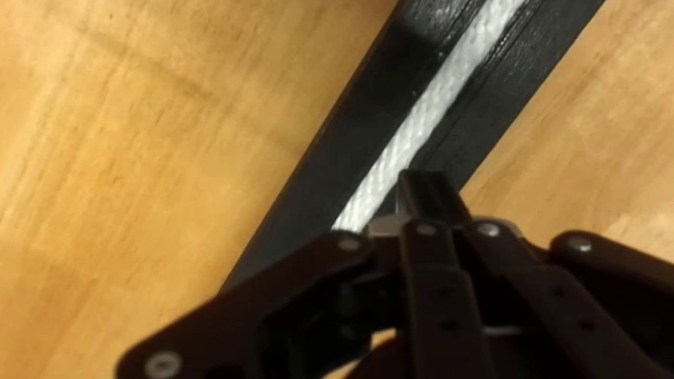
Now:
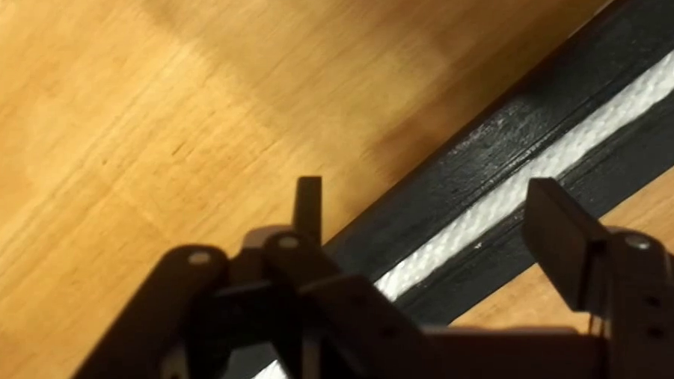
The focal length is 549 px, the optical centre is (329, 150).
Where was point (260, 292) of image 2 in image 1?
on the gripper
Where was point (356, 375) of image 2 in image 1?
on the gripper
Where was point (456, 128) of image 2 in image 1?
out of view
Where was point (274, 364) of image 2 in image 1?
[376, 166]
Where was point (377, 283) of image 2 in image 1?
[476, 19]
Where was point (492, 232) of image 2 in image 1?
out of view
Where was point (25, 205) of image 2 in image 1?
[34, 100]
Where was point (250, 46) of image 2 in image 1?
out of view
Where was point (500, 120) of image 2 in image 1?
out of view
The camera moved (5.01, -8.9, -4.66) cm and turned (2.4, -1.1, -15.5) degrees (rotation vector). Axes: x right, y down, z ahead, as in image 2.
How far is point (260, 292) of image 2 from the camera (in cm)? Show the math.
In image 1: it moves with the camera, so can't triangulate
Depth by eye ≈ 11.4 cm
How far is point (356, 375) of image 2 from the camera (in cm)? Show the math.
In image 1: it moves with the camera, so can't triangulate
Depth by eye ≈ 8.3 cm
